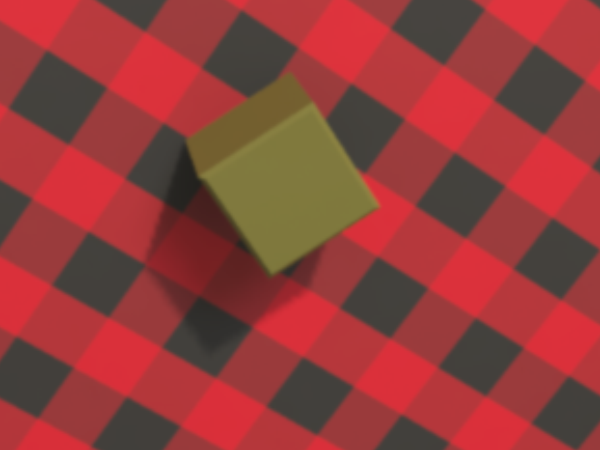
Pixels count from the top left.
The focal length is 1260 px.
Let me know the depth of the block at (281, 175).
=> approx. 20.7 centimeters
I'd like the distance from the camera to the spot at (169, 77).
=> approx. 22.0 centimeters
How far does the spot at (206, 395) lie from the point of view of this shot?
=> approx. 24.4 centimeters
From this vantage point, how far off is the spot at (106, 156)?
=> approx. 22.3 centimeters
